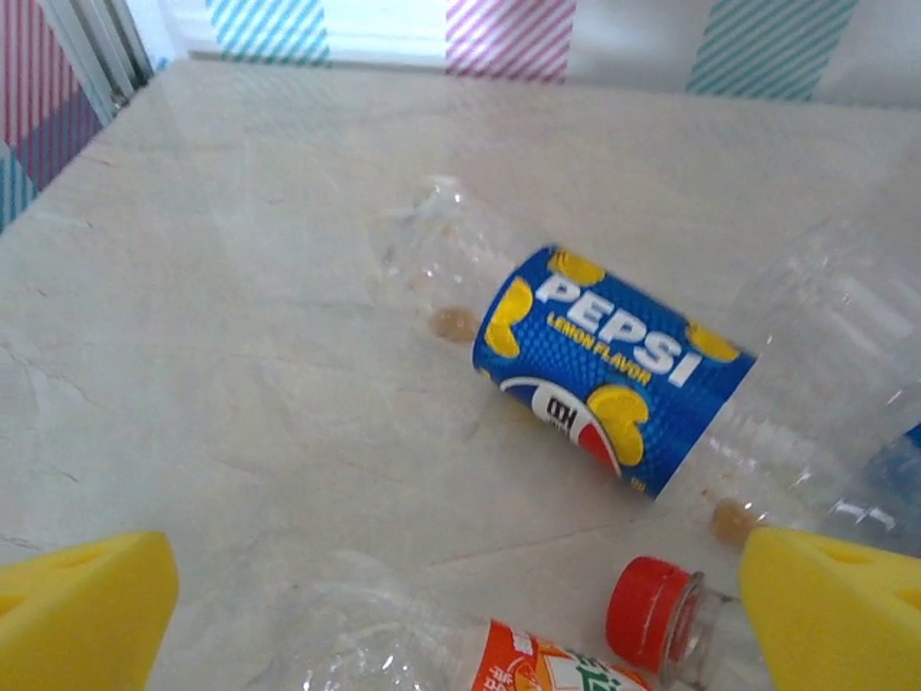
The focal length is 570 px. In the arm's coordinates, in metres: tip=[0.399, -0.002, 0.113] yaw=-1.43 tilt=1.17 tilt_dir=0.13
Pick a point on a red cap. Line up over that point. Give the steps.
Red cap: at (651, 612)
Going straight down, the gripper lands at: (451, 630)
Error right in the picture: about 0.054 m
Error up in the picture: about 0.011 m
Picture right, in the arm's axes = (cos(yaw), sin(yaw)) = (cos(-1.43), sin(-1.43)) = (0.140, -0.990)
Picture up, in the arm's axes = (-sin(yaw), cos(yaw)) = (0.990, 0.140)
Move = error right * picture right + error up * picture up = 0.054 * (0.140, -0.990) + 0.011 * (0.990, 0.140) = (0.018, -0.052) m
New position = tip + move = (0.399, -0.002) + (0.018, -0.052) = (0.417, -0.054) m
Length of the move = sqrt(0.018^2 + (-0.052)^2) = 0.055 m
Lined up to begin with (within 0.02 m)? 0.055 >= 0.02, so no
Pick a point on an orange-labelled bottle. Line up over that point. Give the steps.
Orange-labelled bottle: at (533, 662)
Going straight down, the gripper lands at: (451, 630)
Error right in the picture: about 0.018 m
Error up in the picture: about -0.006 m
Picture right, in the arm's axes = (cos(yaw), sin(yaw)) = (cos(-1.43), sin(-1.43)) = (0.140, -0.990)
Picture up, in the arm's axes = (-sin(yaw), cos(yaw)) = (0.990, 0.140)
Move = error right * picture right + error up * picture up = 0.018 * (0.140, -0.990) + (-0.006) * (0.990, 0.140) = (-0.003, -0.019) m
New position = tip + move = (0.399, -0.002) + (-0.003, -0.019) = (0.396, -0.021) m
Length of the move = sqrt((-0.003)^2 + (-0.019)^2) = 0.019 m
Lined up to begin with (within 0.02 m)? 0.019 < 0.02, so yes
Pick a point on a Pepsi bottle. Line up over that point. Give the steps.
Pepsi bottle: at (612, 375)
Going straight down, the gripper lands at: (451, 630)
Error right in the picture: about 0.050 m
Error up in the picture: about 0.073 m
Picture right, in the arm's axes = (cos(yaw), sin(yaw)) = (cos(-1.43), sin(-1.43)) = (0.140, -0.990)
Picture up, in the arm's axes = (-sin(yaw), cos(yaw)) = (0.990, 0.140)
Move = error right * picture right + error up * picture up = 0.050 * (0.140, -0.990) + 0.073 * (0.990, 0.140) = (0.079, -0.039) m
New position = tip + move = (0.399, -0.002) + (0.079, -0.039) = (0.478, -0.041) m
Length of the move = sqrt(0.079^2 + (-0.039)^2) = 0.088 m
Lined up to begin with (within 0.02 m)? 0.088 >= 0.02, so no
